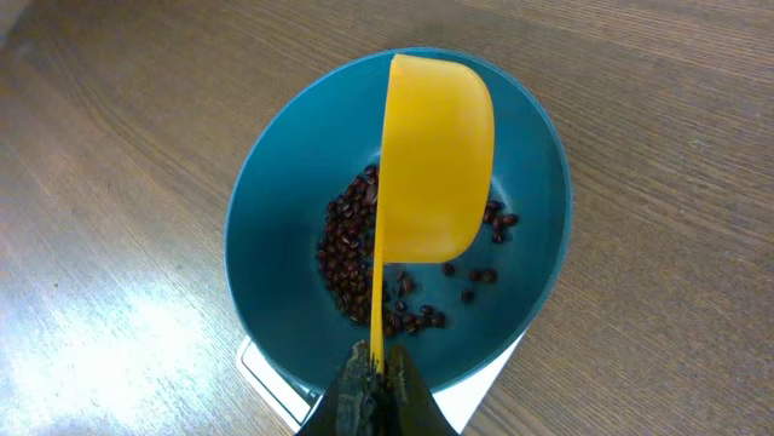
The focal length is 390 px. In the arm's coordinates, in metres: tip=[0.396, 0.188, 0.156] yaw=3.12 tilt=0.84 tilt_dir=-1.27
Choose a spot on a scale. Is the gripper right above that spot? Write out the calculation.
Scale: pixel (294, 401)
Where the gripper would land: (448, 361)
Error right in the picture ≈ -0.115 m
Error up in the picture ≈ -0.025 m
Picture right, in the arm's axes = (cos(yaw), sin(yaw)) = (cos(3.12), sin(3.12)) = (-1.000, 0.022)
Picture up, in the arm's axes = (-sin(yaw), cos(yaw)) = (-0.022, -1.000)
Move = error right × picture right + error up × picture up = -0.115 × (-1.000, 0.022) + (-0.025) × (-0.022, -1.000) = (0.116, 0.022) m
Goal = tip + move = (0.396, 0.188) + (0.116, 0.022) = (0.512, 0.210) m
Length of the move = √(0.116² + 0.022²) = 0.118 m
Lined up (within 0.02 m)? 0.118 ≥ 0.02, so no
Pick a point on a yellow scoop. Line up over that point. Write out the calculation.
Yellow scoop: pixel (439, 116)
Where the gripper would land: (448, 361)
Error right in the picture ≈ 0.018 m (measured in the arm's xy plane; from this camera angle, the point appears left of the landing spot)
Error up in the picture ≈ 0.064 m
Picture right, in the arm's axes = (cos(yaw), sin(yaw)) = (cos(3.12), sin(3.12)) = (-1.000, 0.022)
Picture up, in the arm's axes = (-sin(yaw), cos(yaw)) = (-0.022, -1.000)
Move = error right × picture right + error up × picture up = 0.018 × (-1.000, 0.022) + 0.064 × (-0.022, -1.000) = (-0.019, -0.064) m
Goal = tip + move = (0.396, 0.188) + (-0.019, -0.064) = (0.377, 0.124) m
Length of the move = √((-0.019)² + (-0.064)²) = 0.067 m
Lined up before moving (within 0.02 m)? 0.067 ≥ 0.02, so no
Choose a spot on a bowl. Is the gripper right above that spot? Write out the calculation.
Bowl: pixel (316, 147)
Where the gripper would land: (448, 361)
Error right in the picture ≈ -0.076 m
Error up in the picture ≈ 0.122 m
Picture right, in the arm's axes = (cos(yaw), sin(yaw)) = (cos(3.12), sin(3.12)) = (-1.000, 0.022)
Picture up, in the arm's axes = (-sin(yaw), cos(yaw)) = (-0.022, -1.000)
Move = error right × picture right + error up × picture up = -0.076 × (-1.000, 0.022) + 0.122 × (-0.022, -1.000) = (0.073, -0.124) m
Goal = tip + move = (0.396, 0.188) + (0.073, -0.124) = (0.469, 0.064) m
Length of the move = √(0.073² + (-0.124)²) = 0.144 m
Lined up (within 0.02 m)? 0.144 ≥ 0.02, so no
